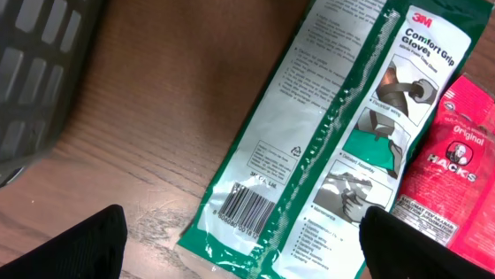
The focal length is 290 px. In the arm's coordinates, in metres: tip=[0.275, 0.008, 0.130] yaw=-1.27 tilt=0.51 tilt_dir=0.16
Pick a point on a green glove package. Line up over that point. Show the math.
Green glove package: pixel (393, 23)
Going straight down, the gripper lands at: (225, 171)
Error right in the picture ≈ 0.133 m
Error up in the picture ≈ 0.120 m
Picture right, in the arm's axes = (cos(yaw), sin(yaw)) = (cos(-1.27), sin(-1.27)) = (0.296, -0.955)
Picture up, in the arm's axes = (-sin(yaw), cos(yaw)) = (0.955, 0.296)
Move = error right × picture right + error up × picture up = 0.133 × (0.296, -0.955) + 0.120 × (0.955, 0.296) = (0.154, -0.091) m
New position = tip + move = (0.275, 0.008) + (0.154, -0.091) = (0.429, -0.083) m
Length of the move = √(0.154² + (-0.091)²) = 0.179 m
Lined up before the move (within 0.02 m)? 0.179 ≥ 0.02, so no
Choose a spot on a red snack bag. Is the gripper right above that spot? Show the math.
Red snack bag: pixel (460, 196)
Going straight down, the gripper lands at: (225, 171)
Error right in the picture ≈ 0.175 m
Error up in the picture ≈ -0.016 m
Picture right, in the arm's axes = (cos(yaw), sin(yaw)) = (cos(-1.27), sin(-1.27)) = (0.296, -0.955)
Picture up, in the arm's axes = (-sin(yaw), cos(yaw)) = (0.955, 0.296)
Move = error right × picture right + error up × picture up = 0.175 × (0.296, -0.955) + (-0.016) × (0.955, 0.296) = (0.037, -0.172) m
New position = tip + move = (0.275, 0.008) + (0.037, -0.172) = (0.312, -0.164) m
Length of the move = √(0.037² + (-0.172)²) = 0.176 m
Lined up (within 0.02 m)? 0.176 ≥ 0.02, so no
